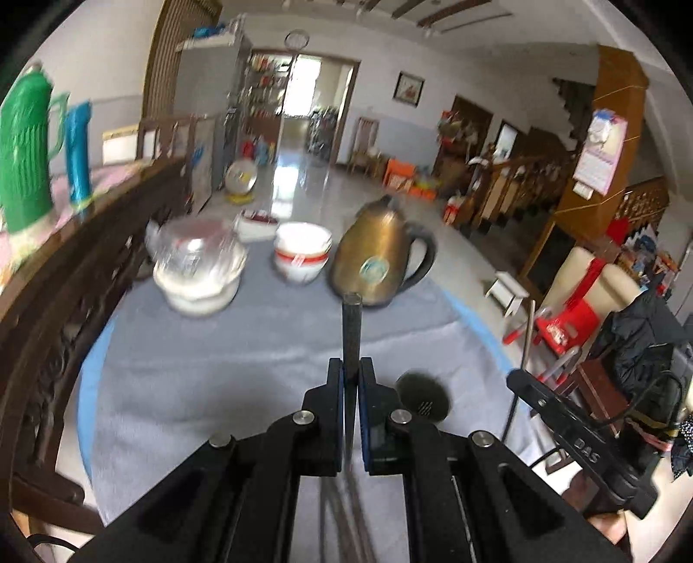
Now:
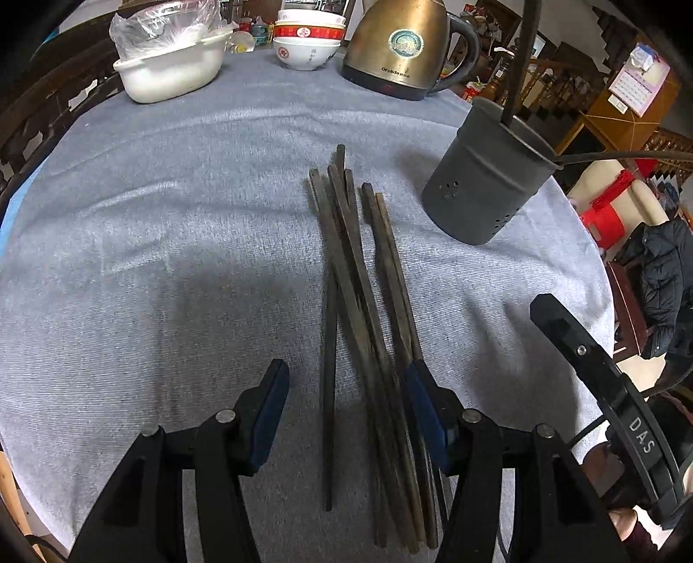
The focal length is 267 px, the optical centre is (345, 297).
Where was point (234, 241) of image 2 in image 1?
hidden
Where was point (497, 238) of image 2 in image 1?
hidden
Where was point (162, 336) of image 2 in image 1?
hidden
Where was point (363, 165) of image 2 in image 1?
hidden
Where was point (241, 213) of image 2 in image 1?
hidden
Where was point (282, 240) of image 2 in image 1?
hidden
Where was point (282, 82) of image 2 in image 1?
[284, 308]
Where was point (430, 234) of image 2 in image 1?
hidden
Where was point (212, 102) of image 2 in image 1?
[237, 334]
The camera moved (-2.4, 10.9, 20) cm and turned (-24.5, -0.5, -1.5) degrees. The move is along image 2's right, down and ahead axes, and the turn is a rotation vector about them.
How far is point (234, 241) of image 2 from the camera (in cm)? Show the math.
Match in image 1: hidden, so can't triangulate
Depth ≈ 15.1 cm
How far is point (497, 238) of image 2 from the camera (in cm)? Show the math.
Match in image 1: hidden, so can't triangulate
Depth ≈ 21.5 cm
